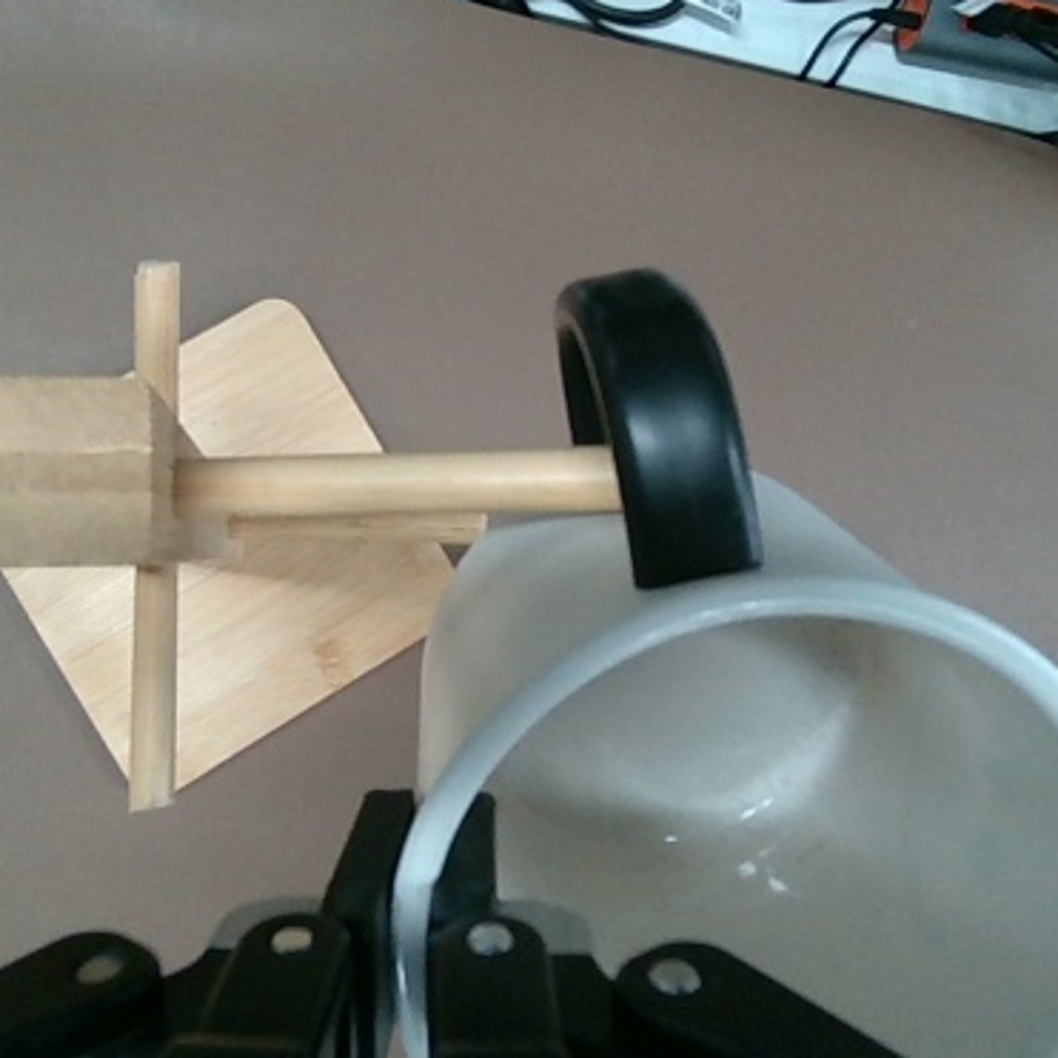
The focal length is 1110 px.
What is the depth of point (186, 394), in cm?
46.4
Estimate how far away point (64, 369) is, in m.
0.47
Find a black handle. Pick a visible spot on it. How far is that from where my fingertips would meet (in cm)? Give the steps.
Where the fingertips would meet: at (421, 895), depth ≈ 16.4 cm
Black handle: at (668, 423), depth ≈ 13.0 cm
Forward = object depth - fingertip depth = 13.0 - 16.4 = -3.4 cm
Right of the fingertips ≈ 3.1 cm
Down from the fingertips ≈ -6.9 cm
Total distance = sqrt(forward^2 + right^2 + down^2) = sqrt((-3.4)^2 + 3.1^2 + (-6.9)^2) = 8.3 cm
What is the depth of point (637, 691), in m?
0.20
